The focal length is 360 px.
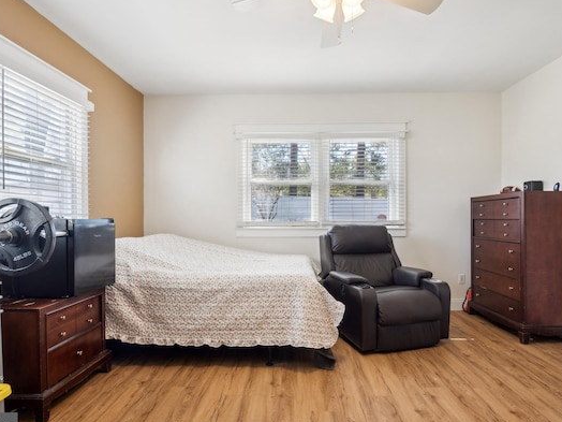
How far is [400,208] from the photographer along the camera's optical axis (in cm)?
417

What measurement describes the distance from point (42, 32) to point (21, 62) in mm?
373

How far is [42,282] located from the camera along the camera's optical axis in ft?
7.05

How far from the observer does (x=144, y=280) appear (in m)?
2.69

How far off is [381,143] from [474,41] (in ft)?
4.89

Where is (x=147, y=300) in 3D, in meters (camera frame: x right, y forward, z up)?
(-0.97, 2.68, -0.65)

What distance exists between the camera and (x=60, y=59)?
2795mm

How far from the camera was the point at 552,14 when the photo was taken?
2533mm

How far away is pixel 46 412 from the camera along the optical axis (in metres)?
1.97

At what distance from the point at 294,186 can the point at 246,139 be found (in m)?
0.78

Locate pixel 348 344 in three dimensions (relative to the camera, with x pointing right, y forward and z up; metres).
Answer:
(0.58, 3.13, -1.14)

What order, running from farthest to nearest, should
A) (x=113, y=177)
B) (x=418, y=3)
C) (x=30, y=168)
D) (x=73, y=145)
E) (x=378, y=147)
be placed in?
(x=378, y=147) → (x=113, y=177) → (x=73, y=145) → (x=30, y=168) → (x=418, y=3)

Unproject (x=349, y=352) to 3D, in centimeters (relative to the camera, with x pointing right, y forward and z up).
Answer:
(55, 294, -114)

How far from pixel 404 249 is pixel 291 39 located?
2.61 m

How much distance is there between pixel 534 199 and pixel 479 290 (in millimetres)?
1181

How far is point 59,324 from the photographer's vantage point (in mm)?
2095

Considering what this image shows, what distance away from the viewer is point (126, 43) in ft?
9.78

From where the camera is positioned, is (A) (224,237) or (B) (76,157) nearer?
(B) (76,157)

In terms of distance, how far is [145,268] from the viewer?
2774mm

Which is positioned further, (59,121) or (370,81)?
(370,81)

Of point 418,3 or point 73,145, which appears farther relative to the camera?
point 73,145

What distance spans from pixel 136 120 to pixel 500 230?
3.96 meters

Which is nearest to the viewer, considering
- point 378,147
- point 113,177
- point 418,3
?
point 418,3
